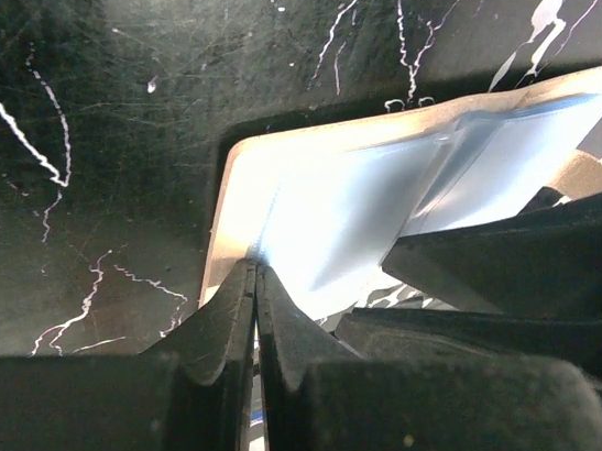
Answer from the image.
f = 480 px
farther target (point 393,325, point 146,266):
point 393,325
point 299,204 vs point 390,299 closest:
point 299,204
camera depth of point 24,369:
31 mm
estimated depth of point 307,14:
92 mm
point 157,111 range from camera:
90 mm
